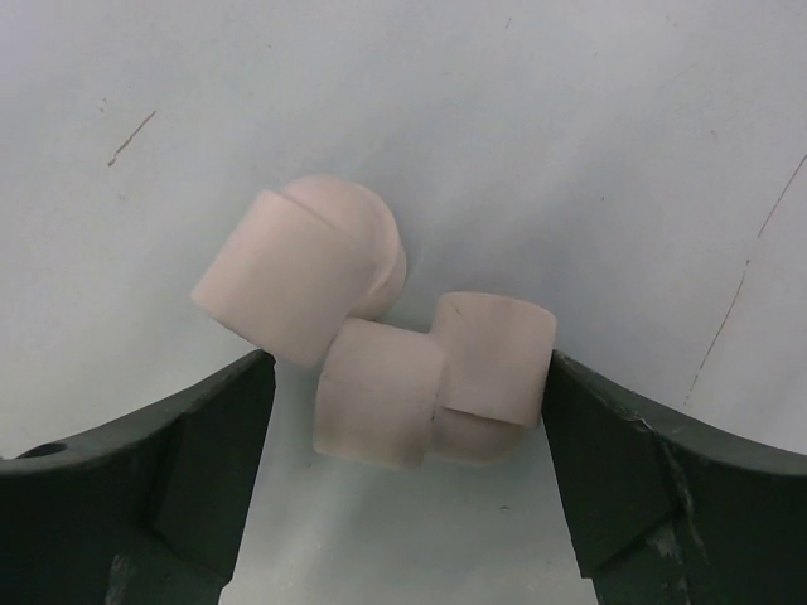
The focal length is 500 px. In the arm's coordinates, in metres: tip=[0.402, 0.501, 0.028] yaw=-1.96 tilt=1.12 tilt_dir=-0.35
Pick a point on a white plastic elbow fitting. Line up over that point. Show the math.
White plastic elbow fitting: pixel (315, 257)
Where the gripper would land: (405, 361)
Gap right in the picture ≈ -0.016 m
Gap up in the picture ≈ 0.018 m
Picture right, in the arm's axes = (cos(yaw), sin(yaw)) = (cos(-1.96), sin(-1.96)) = (-0.379, -0.925)
Picture up, in the arm's axes = (-sin(yaw), cos(yaw)) = (0.925, -0.379)
Move = gap right · picture right + gap up · picture up = -0.016 · (-0.379, -0.925) + 0.018 · (0.925, -0.379) = (0.023, 0.008) m
Goal = tip + move = (0.402, 0.501) + (0.023, 0.008) = (0.425, 0.509) m
Distance to move = √(0.023² + 0.008²) = 0.024 m
Lined up already (within 0.02 m)? 0.024 ≥ 0.02, so no
